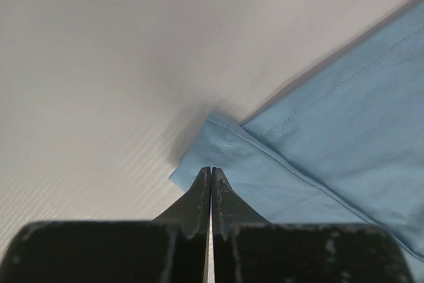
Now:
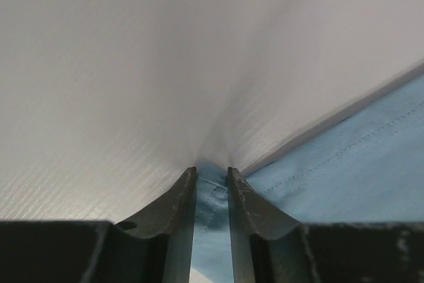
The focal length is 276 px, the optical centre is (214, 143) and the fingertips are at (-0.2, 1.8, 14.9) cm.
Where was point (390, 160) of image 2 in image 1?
[370, 100]
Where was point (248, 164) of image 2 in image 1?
[250, 110]
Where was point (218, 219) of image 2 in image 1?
[226, 159]
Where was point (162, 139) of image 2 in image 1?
[177, 89]
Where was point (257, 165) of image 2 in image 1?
[257, 110]
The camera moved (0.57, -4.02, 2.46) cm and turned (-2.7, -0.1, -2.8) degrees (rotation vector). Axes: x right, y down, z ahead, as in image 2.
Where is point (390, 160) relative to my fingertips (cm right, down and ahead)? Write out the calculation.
In image 1: (370, 100)
Lens distortion: small
Without the rotation = (370, 100) rotated by (2.7, 0.1, 2.8) degrees = (374, 94)
Shift in y = 94 - 160 = -66 px
Pixels from centre = 94 - 143 = -49 px
Depth = (focal length * move down - pixels from centre * move ahead) / shift = (276 * (-4.02) - (-49) * 2.46) / (-66) = (-1109.52 - (-120.54)) / (-66) = -988.98 / (-66) = 15.0 cm
Right of the camera = (x - centre x) * depth / focal length = (390 - 214) * 15.0 / 276 = 9.6 cm
Down from the camera = (y - centre y) * depth / focal length = (160 - 143) * 15.0 / 276 = 0.9 cm
Offset = (right, down, depth) - fingertips = (9.6, 0.9, 15.0) - (-0.2, 1.8, 14.9) = (9.8, -0.9, 0.1) cm
If I closed now, would that point be between the fingertips? no
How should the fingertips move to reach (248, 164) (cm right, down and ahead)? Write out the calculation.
In image 1: (250, 110)
Lens distortion: small
Without the rotation = (250, 110) rotated by (2.7, 0.1, 2.8) degrees = (253, 99)
Shift in y = 99 - 164 = -65 px
Pixels from centre = 99 - 143 = -44 px
Depth = (focal length * move down - pixels from centre * move ahead) / shift = (276 * (-4.02) - (-44) * 2.46) / (-65) = (-1109.52 - (-108.24)) / (-65) = -1001.28 / (-65) = 15.4 cm
Right of the camera = (x - centre x) * depth / focal length = (248 - 214) * 15.4 / 276 = 1.9 cm
Down from the camera = (y - centre y) * depth / focal length = (164 - 143) * 15.4 / 276 = 1.2 cm
Offset = (right, down, depth) - fingertips = (1.9, 1.2, 15.4) - (-0.2, 1.8, 14.9) = (2.1, -0.6, 0.5) cm
If I closed now, would that point be between the fingertips? maybe
